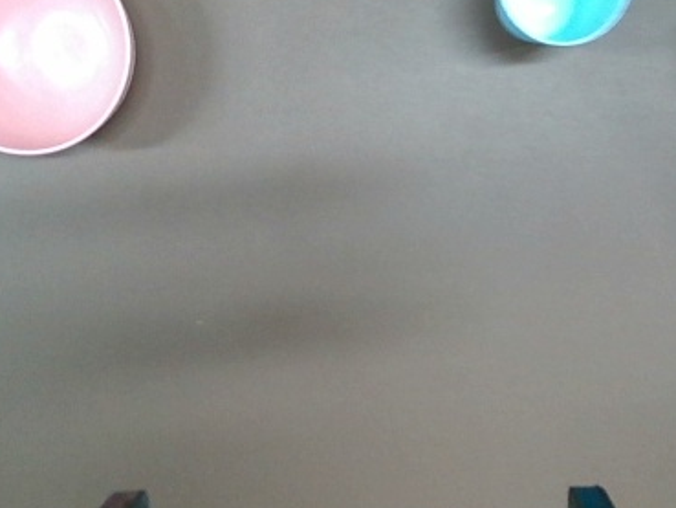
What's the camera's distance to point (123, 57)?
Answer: Point (123, 57) appears at a camera distance of 47 cm.
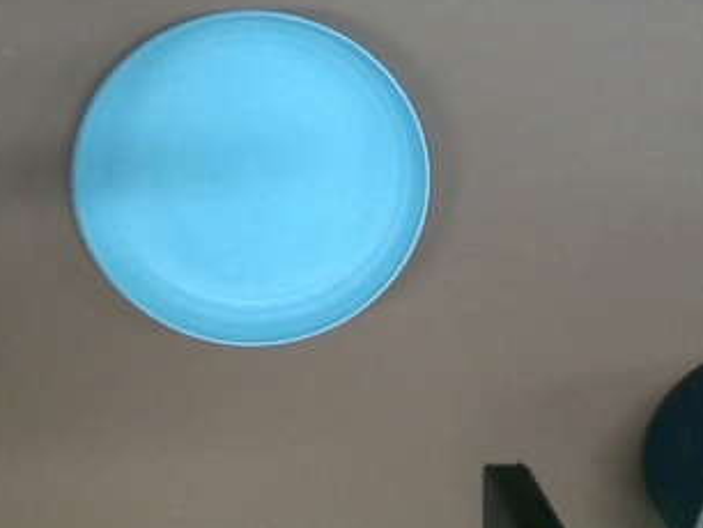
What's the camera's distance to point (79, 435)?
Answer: Point (79, 435) appears at a camera distance of 58 cm.
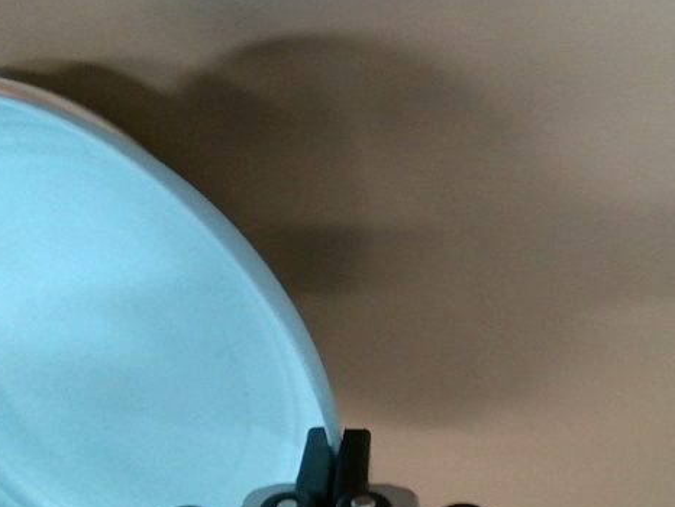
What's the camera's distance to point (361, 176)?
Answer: Point (361, 176) appears at a camera distance of 25 cm.
